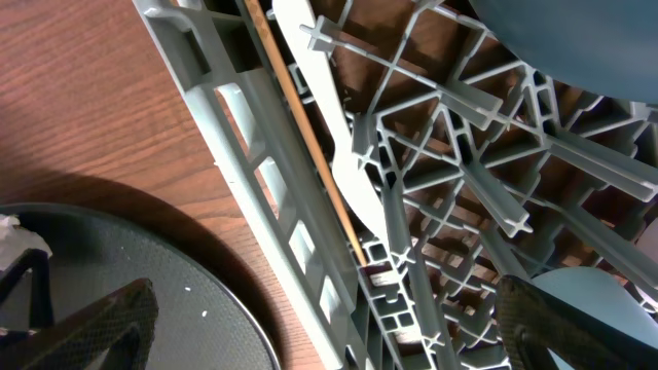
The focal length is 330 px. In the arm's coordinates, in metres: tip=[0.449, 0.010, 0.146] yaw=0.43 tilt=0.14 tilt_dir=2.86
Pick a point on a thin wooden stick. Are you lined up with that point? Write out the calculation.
Thin wooden stick: pixel (282, 76)
Where the gripper would land: (347, 173)
Error right in the picture ≈ -0.042 m
Error up in the picture ≈ 0.058 m
Picture right, in the arm's axes = (cos(yaw), sin(yaw)) = (cos(0.43), sin(0.43)) = (0.909, 0.417)
Picture up, in the arm's axes = (-sin(yaw), cos(yaw)) = (-0.417, 0.909)
Move = error right × picture right + error up × picture up = -0.042 × (0.909, 0.417) + 0.058 × (-0.417, 0.909) = (-0.062, 0.035) m
Goal = tip + move = (0.449, 0.010) + (-0.062, 0.035) = (0.387, 0.045) m
Distance to move = √((-0.062)² + 0.035²) = 0.071 m
Lined up (within 0.02 m)? 0.071 ≥ 0.02, so no
